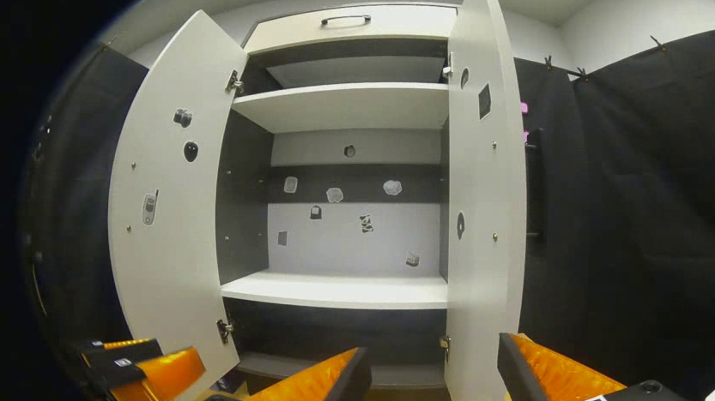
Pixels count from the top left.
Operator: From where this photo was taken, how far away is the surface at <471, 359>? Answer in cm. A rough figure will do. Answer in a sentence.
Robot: Along the camera's viewing axis, the surface at <471, 359> is 27 centimetres out.
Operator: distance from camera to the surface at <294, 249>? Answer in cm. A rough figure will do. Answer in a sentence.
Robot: The range from the camera to the surface at <294, 249> is 78 centimetres.
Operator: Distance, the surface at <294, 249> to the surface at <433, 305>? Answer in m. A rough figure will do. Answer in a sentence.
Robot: The actual distance between the surface at <294, 249> and the surface at <433, 305> is close to 0.48 metres.
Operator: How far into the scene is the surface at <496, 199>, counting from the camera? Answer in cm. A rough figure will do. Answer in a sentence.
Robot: The surface at <496, 199> lies at roughly 24 centimetres from the camera.
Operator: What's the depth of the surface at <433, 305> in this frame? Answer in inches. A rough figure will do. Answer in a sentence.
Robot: The distance from the camera to the surface at <433, 305> is 17 inches.
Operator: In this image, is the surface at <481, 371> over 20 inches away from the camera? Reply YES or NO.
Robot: NO
